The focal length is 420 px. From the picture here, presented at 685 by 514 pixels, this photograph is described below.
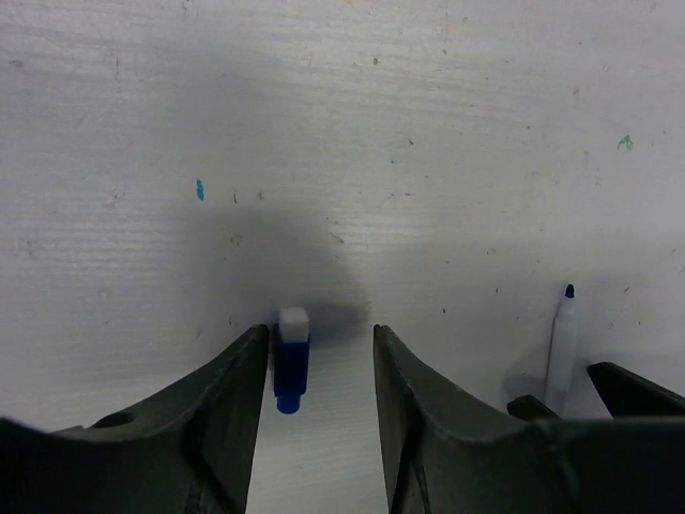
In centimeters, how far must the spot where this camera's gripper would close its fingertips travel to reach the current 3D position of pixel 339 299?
1.3

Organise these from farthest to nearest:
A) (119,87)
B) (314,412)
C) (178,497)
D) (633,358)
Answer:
(633,358) → (314,412) → (119,87) → (178,497)

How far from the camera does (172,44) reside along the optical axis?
0.368ft

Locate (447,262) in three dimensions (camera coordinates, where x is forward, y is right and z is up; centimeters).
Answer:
(16.0, 3.8, -0.1)

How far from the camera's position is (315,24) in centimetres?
11.9

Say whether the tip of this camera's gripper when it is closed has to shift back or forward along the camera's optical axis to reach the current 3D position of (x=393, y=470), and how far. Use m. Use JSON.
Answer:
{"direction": "back", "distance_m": 0.055}

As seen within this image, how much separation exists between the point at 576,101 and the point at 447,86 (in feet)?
0.167

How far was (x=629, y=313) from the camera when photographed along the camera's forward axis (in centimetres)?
19.5

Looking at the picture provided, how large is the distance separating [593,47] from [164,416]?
16.9 cm

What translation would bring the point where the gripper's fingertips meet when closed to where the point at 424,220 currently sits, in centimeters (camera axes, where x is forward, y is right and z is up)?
(0.2, 3.5, 3.9)

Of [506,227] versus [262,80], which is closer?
[262,80]

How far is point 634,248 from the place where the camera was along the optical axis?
0.181m

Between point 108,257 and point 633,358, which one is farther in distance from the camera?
point 633,358

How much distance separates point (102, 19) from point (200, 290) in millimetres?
81

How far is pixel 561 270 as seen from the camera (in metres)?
0.175

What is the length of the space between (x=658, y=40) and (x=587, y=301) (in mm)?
104

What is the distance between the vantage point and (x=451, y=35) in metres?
0.129

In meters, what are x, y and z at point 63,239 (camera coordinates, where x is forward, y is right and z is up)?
(0.124, -0.085, 0.006)

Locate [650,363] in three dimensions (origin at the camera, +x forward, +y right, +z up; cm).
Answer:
(21.3, 15.5, -5.3)

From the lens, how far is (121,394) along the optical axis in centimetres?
14.7

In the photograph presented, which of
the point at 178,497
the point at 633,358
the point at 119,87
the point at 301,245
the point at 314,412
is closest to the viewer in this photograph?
the point at 178,497

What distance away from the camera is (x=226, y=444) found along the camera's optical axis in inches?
3.54

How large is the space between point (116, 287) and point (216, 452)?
75 millimetres

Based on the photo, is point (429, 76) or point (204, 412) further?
point (429, 76)

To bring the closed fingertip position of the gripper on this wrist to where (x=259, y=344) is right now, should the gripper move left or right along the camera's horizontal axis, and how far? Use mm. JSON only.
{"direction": "left", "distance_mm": 19}

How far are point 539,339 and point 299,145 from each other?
13.7 cm

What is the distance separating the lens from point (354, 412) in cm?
17.6
